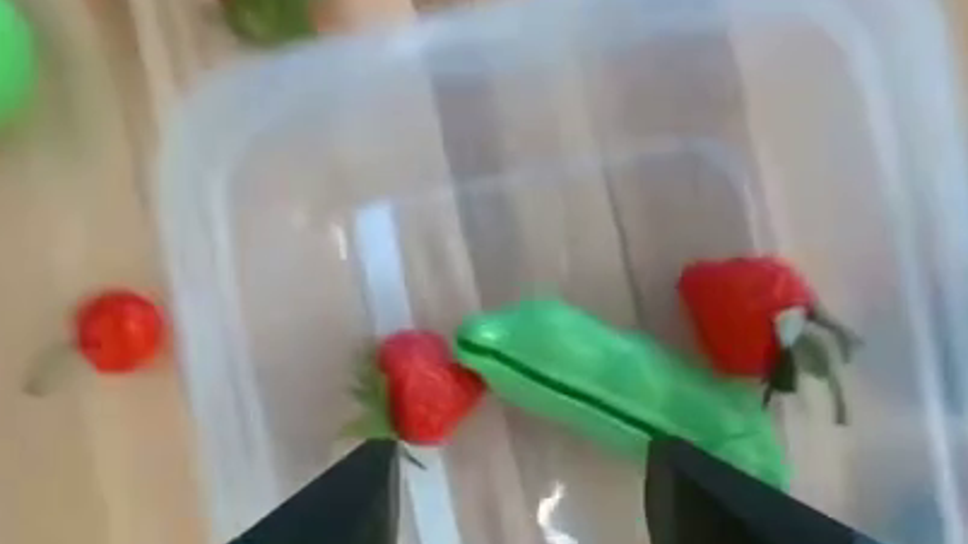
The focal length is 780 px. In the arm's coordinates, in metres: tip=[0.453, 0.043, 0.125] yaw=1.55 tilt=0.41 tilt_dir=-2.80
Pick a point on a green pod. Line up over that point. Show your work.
Green pod: at (612, 391)
Going straight down, the gripper lands at: (553, 416)
Error right in the image ~ 0.015 m
Error up in the image ~ 0.007 m
Image right, in the arm's axes = (cos(yaw), sin(yaw)) = (cos(1.55), sin(1.55)) = (0.021, 1.000)
Image up, in the arm's axes = (-sin(yaw), cos(yaw)) = (-1.000, 0.021)
Move = error right * image right + error up * image up = 0.015 * (0.021, 1.000) + 0.007 * (-1.000, 0.021) = (-0.007, 0.015) m
New position = tip + move = (0.453, 0.043) + (-0.007, 0.015) = (0.446, 0.058) m
Length of the move = sqrt((-0.007)**2 + 0.015**2) = 0.017 m
Lined up before moving (within 0.02 m)? 0.017 < 0.02, so yes
